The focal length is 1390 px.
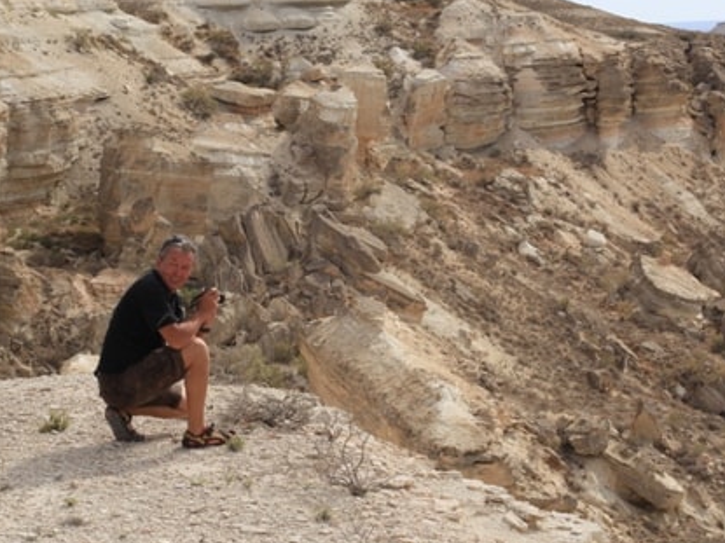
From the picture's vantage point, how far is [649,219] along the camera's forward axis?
2515 centimetres

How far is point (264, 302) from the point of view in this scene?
15.8 metres

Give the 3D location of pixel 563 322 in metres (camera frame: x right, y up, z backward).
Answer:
(2.60, -0.66, -18.25)

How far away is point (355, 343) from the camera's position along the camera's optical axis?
13377 mm

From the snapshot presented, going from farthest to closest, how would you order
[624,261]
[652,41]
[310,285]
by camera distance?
[652,41] → [624,261] → [310,285]

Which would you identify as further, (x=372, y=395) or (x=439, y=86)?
(x=439, y=86)

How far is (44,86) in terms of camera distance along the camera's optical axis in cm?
1966

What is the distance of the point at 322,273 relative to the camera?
1675cm

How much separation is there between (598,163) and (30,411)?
19.2 m

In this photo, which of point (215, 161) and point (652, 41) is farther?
point (652, 41)

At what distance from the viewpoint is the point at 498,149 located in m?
25.1

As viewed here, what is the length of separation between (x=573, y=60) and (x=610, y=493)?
15.3 metres

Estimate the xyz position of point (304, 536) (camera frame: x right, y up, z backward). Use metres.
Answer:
(-0.28, -1.30, -6.79)

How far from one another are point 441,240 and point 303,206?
2.22 metres

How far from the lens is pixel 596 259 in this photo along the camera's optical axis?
21.7 metres

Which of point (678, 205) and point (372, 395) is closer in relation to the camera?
point (372, 395)

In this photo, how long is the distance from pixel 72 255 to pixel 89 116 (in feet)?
9.14

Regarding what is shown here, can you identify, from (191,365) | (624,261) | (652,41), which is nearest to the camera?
(191,365)

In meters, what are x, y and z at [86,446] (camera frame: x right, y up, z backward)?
(-1.58, -1.00, -7.88)

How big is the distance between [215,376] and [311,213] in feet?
26.9

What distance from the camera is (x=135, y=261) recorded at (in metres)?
17.9

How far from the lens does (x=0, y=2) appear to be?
23173mm

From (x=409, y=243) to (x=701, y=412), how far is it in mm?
4535
